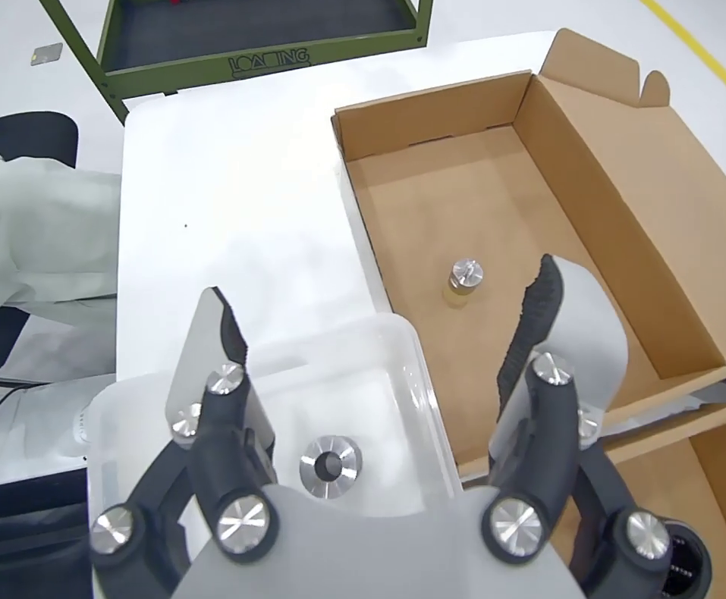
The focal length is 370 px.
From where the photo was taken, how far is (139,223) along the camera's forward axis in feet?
1.257

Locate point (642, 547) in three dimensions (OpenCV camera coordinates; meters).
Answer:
(0.054, 0.049, 0.064)

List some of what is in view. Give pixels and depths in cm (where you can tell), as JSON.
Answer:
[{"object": "cardboard box", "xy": [607, 195], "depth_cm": 28.8}, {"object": "clear plastic tray", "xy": [419, 365]}]

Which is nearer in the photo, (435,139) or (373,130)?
(373,130)

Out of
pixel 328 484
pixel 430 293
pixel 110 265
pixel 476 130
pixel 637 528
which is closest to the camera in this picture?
pixel 637 528

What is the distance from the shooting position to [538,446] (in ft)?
0.231

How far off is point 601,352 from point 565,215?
316 mm

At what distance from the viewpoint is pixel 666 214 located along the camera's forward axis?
28.7 centimetres

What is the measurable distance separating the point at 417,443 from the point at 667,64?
1.910 metres

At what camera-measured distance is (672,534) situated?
19.1 cm

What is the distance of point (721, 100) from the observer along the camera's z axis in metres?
1.187

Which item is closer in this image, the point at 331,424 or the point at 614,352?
the point at 614,352

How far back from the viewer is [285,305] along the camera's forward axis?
0.339 meters

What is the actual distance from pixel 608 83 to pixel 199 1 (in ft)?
3.025

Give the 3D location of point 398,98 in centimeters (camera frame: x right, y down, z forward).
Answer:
(3.2, -19.2, 33.0)

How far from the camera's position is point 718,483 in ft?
0.807

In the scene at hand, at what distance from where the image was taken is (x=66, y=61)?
1.357 m

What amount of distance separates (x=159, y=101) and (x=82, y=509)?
0.670 m
